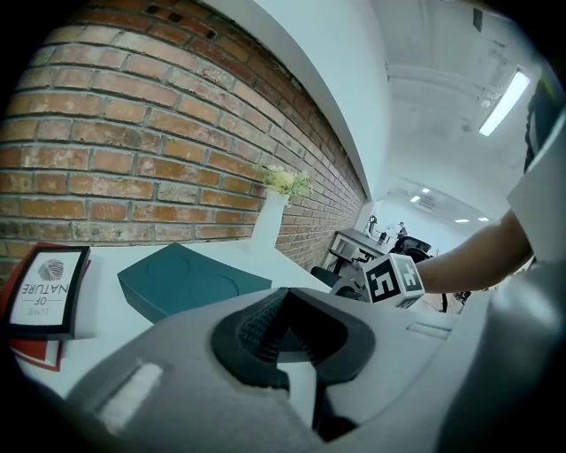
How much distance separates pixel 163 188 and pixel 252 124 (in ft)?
1.101

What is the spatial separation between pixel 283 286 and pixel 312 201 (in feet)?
2.077

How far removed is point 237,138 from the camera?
369mm

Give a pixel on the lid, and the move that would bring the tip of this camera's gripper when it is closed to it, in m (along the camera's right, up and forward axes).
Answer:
(191, 278), offset (-0.168, -0.041, 0.080)

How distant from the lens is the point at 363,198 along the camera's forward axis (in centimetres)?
229.0

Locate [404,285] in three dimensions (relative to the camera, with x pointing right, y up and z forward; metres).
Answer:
(0.156, -0.082, 0.131)

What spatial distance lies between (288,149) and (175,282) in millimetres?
595

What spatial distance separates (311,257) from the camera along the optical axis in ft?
4.282

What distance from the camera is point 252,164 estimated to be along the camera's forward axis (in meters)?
0.449

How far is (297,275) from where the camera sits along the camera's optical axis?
1.440ft

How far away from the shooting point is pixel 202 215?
1.275 feet

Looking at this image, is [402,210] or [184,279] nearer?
[184,279]

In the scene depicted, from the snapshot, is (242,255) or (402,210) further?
(402,210)

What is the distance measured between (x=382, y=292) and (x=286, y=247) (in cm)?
71.7

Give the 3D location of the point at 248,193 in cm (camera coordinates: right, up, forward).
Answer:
(-13.8, 11.2, 48.8)

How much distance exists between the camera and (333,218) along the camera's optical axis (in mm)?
1340

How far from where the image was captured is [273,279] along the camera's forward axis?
38.2 cm

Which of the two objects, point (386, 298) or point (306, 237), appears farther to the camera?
point (306, 237)
